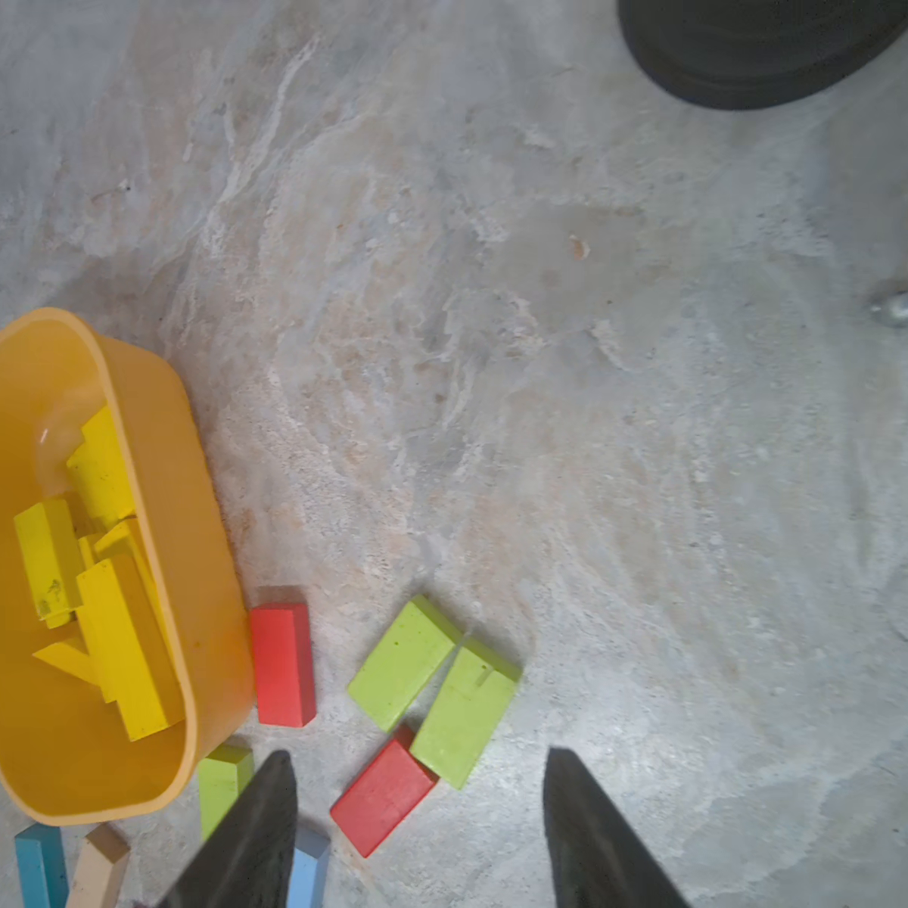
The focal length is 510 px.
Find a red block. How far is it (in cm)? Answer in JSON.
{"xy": [393, 783], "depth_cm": 25.6}
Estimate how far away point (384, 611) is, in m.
0.271
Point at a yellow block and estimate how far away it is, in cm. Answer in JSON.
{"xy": [135, 667], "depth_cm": 27.2}
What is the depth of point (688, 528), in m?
0.217
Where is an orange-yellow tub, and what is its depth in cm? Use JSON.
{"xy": [14, 402], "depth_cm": 32.6}
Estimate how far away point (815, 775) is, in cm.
20.3
